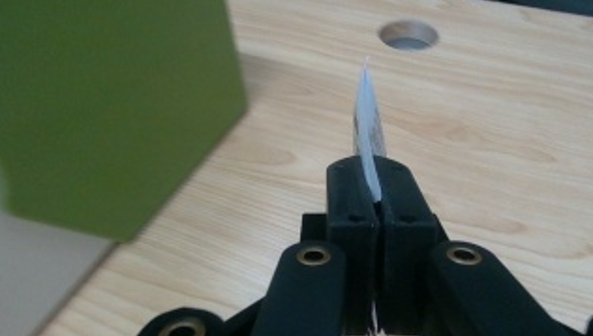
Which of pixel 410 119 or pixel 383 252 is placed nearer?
pixel 383 252

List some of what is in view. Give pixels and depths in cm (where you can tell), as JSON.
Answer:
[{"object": "thin white sachet", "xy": [368, 128]}, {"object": "green lid", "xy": [87, 91], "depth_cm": 16.9}]

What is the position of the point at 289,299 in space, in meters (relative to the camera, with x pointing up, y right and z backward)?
(-0.020, -0.001, -0.062)

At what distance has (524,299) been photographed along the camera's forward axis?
6.0 cm

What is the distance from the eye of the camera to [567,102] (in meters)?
0.27

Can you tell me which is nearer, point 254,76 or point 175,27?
point 175,27

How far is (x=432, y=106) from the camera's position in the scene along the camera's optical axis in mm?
277

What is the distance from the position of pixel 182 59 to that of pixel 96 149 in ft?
0.21

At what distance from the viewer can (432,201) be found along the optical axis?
0.22m

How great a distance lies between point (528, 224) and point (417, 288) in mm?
160

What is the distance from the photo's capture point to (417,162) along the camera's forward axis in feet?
0.80

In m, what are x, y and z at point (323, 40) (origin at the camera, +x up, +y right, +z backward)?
(0.108, 0.024, -0.346)

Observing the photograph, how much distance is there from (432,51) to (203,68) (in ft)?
0.62

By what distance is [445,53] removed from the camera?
1.048ft

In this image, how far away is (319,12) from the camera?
0.38m

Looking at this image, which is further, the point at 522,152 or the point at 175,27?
the point at 522,152

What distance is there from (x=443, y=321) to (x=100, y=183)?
166mm

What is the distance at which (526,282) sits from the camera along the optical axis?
0.606 ft
